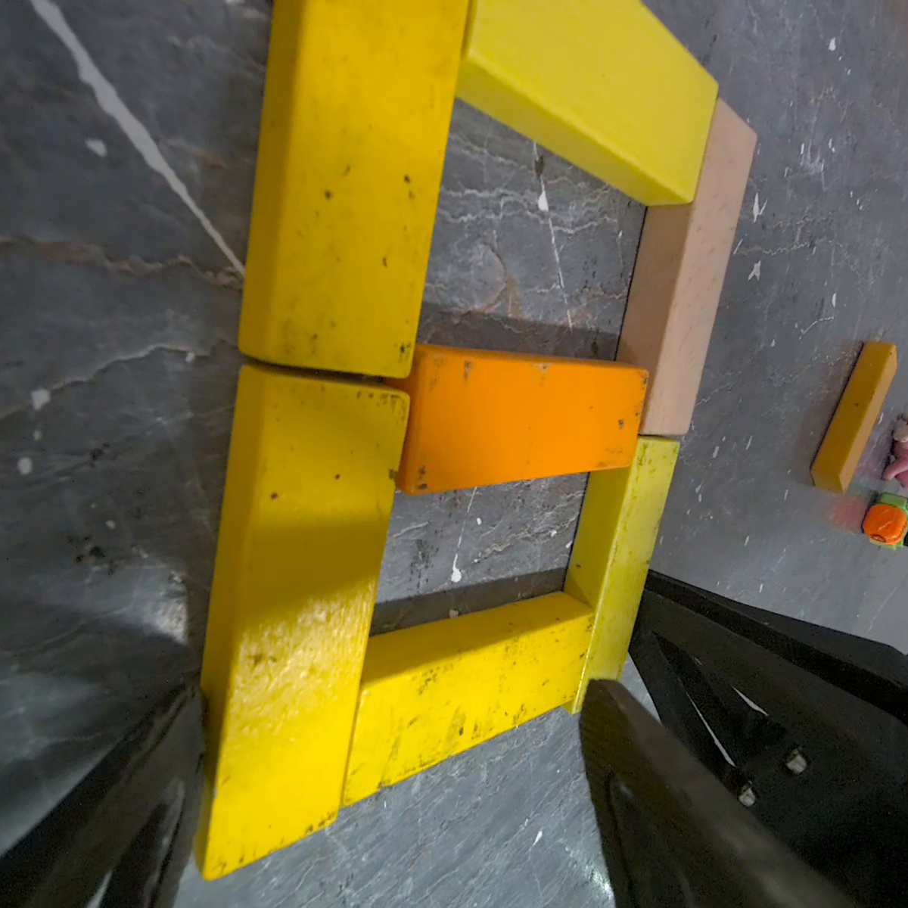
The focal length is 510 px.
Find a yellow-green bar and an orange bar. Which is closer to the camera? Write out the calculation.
Yellow-green bar: at (315, 430), depth ≈ 8.7 cm
Orange bar: at (511, 418), depth ≈ 11.6 cm
Depths: 8.7 < 11.6
Closer: yellow-green bar
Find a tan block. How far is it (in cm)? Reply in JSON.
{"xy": [688, 234], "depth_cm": 14.3}
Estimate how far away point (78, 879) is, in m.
0.061
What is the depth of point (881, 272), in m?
0.313
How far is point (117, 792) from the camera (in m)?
0.070
